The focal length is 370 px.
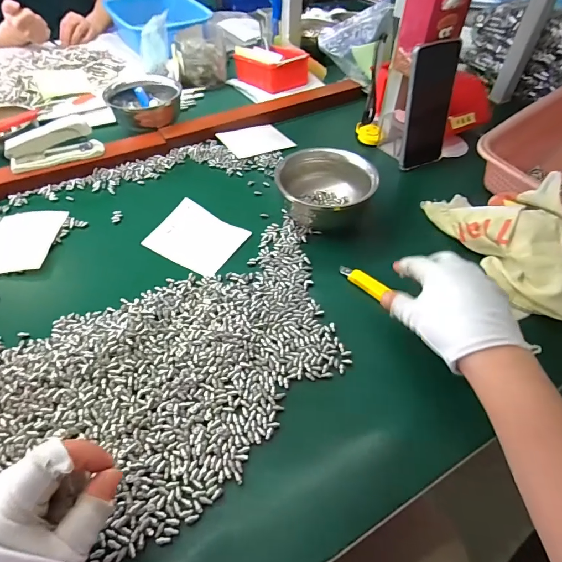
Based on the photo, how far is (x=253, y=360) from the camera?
362 millimetres

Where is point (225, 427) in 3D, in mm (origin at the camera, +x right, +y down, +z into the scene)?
(-48, 126, 320)

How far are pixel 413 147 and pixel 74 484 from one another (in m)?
0.57

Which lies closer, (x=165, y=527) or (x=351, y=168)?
(x=165, y=527)

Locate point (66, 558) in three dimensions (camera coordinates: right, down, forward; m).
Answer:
(-0.119, 0.153, 0.206)

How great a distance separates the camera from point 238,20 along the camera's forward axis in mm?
1028

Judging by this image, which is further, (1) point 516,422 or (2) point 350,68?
(2) point 350,68

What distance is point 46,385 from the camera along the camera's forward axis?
33.3 cm

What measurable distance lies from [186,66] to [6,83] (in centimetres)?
35.1

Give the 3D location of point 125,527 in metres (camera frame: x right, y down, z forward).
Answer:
(-0.114, 0.180, 0.272)

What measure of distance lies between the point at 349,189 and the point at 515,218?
19.5cm

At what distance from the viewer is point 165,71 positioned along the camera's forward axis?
2.605 feet

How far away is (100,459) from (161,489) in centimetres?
7.6

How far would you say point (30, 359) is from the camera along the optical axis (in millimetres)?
351

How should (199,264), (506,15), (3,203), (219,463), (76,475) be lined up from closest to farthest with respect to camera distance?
1. (76,475)
2. (219,463)
3. (199,264)
4. (3,203)
5. (506,15)

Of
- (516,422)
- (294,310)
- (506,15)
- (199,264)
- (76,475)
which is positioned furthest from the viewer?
(506,15)

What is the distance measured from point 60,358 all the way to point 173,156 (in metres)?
0.38

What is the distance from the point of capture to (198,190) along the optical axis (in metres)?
0.56

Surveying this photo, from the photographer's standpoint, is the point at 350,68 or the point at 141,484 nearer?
the point at 141,484

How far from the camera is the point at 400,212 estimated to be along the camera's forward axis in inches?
24.99

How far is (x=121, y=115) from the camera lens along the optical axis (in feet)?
2.08

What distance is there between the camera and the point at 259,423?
32.3cm

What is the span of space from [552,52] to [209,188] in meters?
0.65
